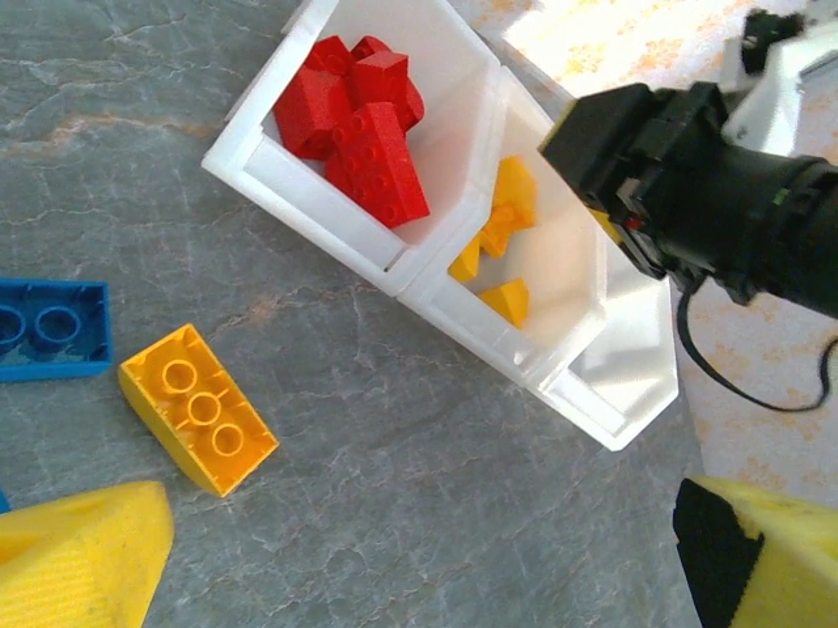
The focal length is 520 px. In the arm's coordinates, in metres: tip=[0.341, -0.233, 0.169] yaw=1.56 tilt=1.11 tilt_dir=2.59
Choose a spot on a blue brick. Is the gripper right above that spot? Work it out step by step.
Blue brick: pixel (50, 327)
Where the gripper would land: (135, 528)
Error right in the picture ≈ -0.047 m
Error up in the picture ≈ 0.064 m
Picture right, in the arm's axes = (cos(yaw), sin(yaw)) = (cos(1.56), sin(1.56)) = (0.011, 1.000)
Picture up, in the arm's axes = (-sin(yaw), cos(yaw)) = (-1.000, 0.011)
Move = error right × picture right + error up × picture up = -0.047 × (0.011, 1.000) + 0.064 × (-1.000, 0.011) = (-0.065, -0.046) m
New position = tip + move = (0.341, -0.233) + (-0.065, -0.046) = (0.276, -0.279) m
Length of the move = √((-0.065)² + (-0.046)²) = 0.080 m
Lined up (within 0.02 m)? 0.080 ≥ 0.02, so no
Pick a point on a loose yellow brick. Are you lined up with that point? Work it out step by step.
Loose yellow brick: pixel (197, 408)
Where the gripper would land: (135, 528)
Error right in the picture ≈ 0.009 m
Error up in the picture ≈ 0.044 m
Picture right, in the arm's axes = (cos(yaw), sin(yaw)) = (cos(1.56), sin(1.56)) = (0.011, 1.000)
Picture up, in the arm's axes = (-sin(yaw), cos(yaw)) = (-1.000, 0.011)
Move = error right × picture right + error up × picture up = 0.009 × (0.011, 1.000) + 0.044 × (-1.000, 0.011) = (-0.044, 0.009) m
New position = tip + move = (0.341, -0.233) + (-0.044, 0.009) = (0.297, -0.224) m
Length of the move = √((-0.044)² + 0.009²) = 0.045 m
Lined up (within 0.02 m)? 0.045 ≥ 0.02, so no
